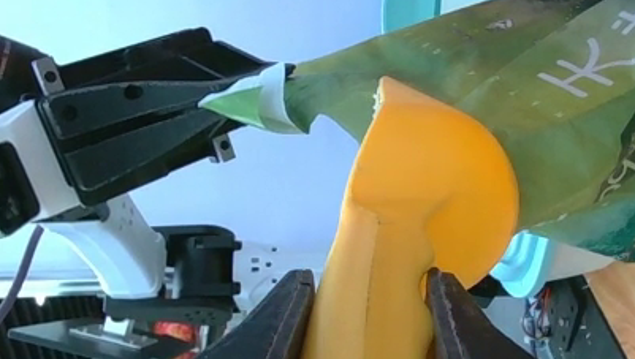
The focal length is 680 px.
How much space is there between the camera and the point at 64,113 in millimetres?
349

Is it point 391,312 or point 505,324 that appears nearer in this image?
point 391,312

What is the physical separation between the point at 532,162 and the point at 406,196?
77 mm

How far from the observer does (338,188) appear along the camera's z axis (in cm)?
104.2

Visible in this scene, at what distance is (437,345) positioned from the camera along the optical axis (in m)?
0.10

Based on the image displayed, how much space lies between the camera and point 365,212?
138 millimetres

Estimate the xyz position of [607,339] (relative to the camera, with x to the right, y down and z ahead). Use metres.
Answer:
(0.262, 0.144, 0.590)

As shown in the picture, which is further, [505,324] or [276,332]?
[505,324]

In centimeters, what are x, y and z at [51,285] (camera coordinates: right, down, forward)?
(-43.0, 17.4, 113.4)

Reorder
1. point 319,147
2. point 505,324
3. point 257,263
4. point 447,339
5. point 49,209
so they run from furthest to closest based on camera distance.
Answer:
point 319,147 → point 505,324 → point 257,263 → point 49,209 → point 447,339

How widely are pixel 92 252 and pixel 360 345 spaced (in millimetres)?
527

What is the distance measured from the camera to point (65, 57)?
93.2 centimetres

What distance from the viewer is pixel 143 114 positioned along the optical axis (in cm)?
36.4

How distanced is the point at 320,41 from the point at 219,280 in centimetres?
37.5

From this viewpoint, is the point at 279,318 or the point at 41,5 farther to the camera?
the point at 41,5

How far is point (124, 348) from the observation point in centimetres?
90.3

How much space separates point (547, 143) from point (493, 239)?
61 mm

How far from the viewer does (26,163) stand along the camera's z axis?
1.147ft

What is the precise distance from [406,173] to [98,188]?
9.97 inches

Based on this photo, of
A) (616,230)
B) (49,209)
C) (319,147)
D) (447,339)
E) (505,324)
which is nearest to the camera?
(447,339)

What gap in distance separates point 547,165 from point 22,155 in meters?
0.26

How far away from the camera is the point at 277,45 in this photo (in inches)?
36.28

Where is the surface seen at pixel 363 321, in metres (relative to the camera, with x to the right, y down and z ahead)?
(0.008, 0.023, 0.108)
